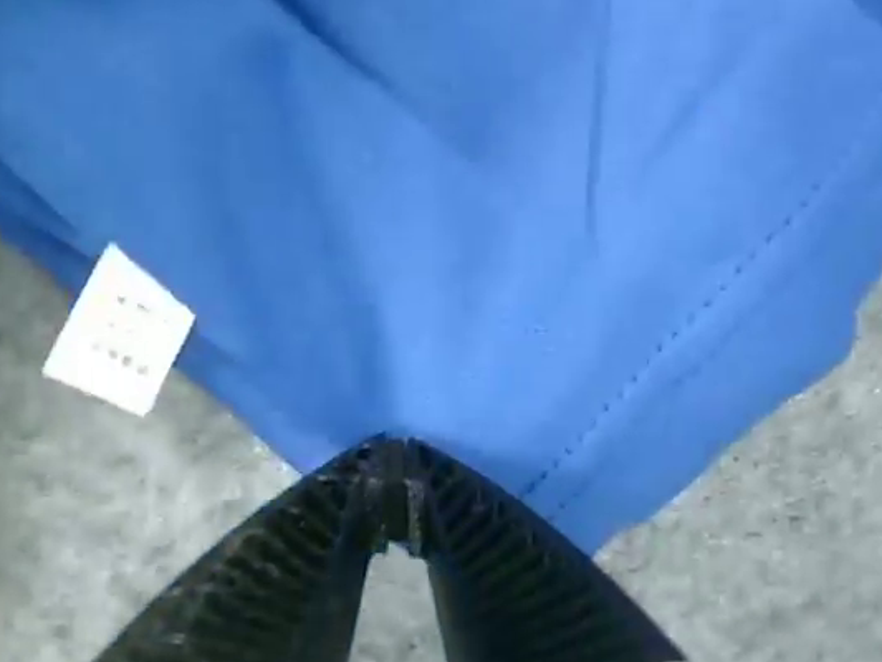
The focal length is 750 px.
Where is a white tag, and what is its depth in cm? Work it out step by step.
Position in the image: (121, 328)
Opposite edges: (93, 394), (151, 277)
Span in pixels = sqrt((151 - 93)^2 + (394 - 277)^2) = 131 px
Physical span: about 2.4 cm
Depth = focal length * physical span / span in pixels = 750 * 2.4 / 131 = 13.7 cm
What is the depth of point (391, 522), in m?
0.122
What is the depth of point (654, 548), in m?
0.153
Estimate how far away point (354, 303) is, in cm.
13.5
